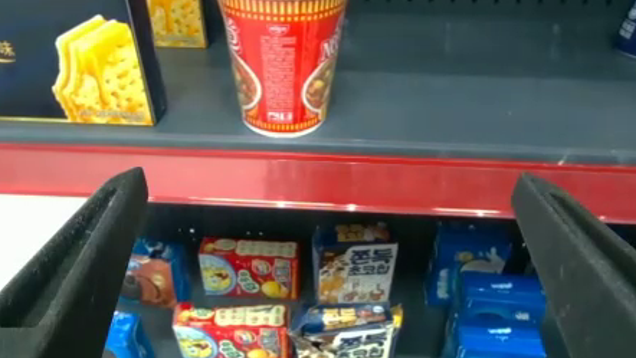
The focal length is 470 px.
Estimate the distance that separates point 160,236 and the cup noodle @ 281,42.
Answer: ~48 centimeters
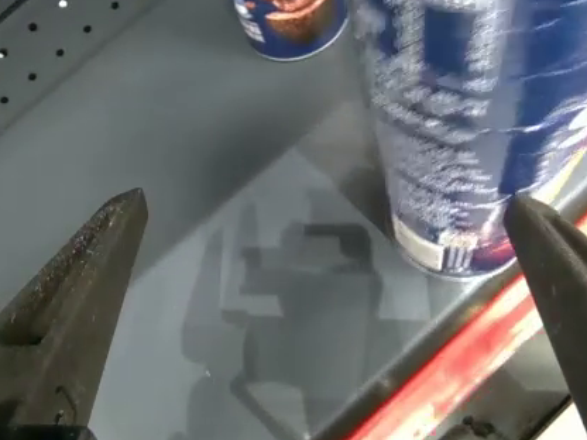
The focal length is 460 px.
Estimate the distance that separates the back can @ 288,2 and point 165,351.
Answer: ~18 centimeters
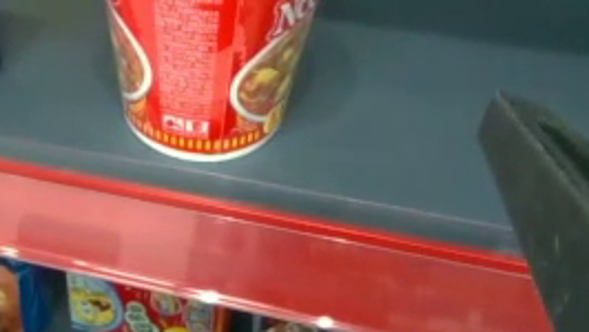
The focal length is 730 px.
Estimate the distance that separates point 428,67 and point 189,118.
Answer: ~12 centimeters
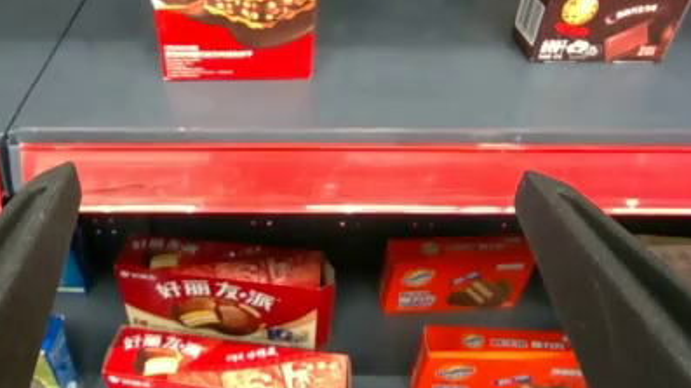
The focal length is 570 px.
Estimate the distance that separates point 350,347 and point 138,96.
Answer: ~45 centimeters
